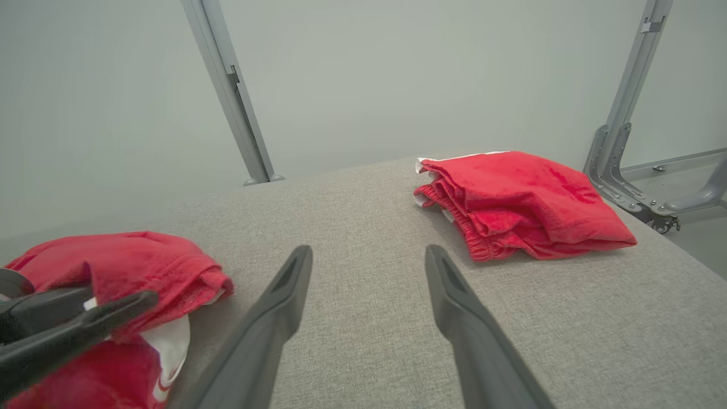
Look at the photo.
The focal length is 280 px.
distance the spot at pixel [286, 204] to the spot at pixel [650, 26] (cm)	98
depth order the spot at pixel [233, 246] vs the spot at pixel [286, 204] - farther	spot at pixel [286, 204]
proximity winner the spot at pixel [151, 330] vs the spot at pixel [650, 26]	spot at pixel [151, 330]
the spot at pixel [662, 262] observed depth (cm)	22
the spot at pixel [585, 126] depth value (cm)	79
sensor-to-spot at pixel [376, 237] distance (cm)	28
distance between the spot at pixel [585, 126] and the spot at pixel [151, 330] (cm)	106
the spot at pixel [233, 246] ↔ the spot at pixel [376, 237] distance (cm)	15
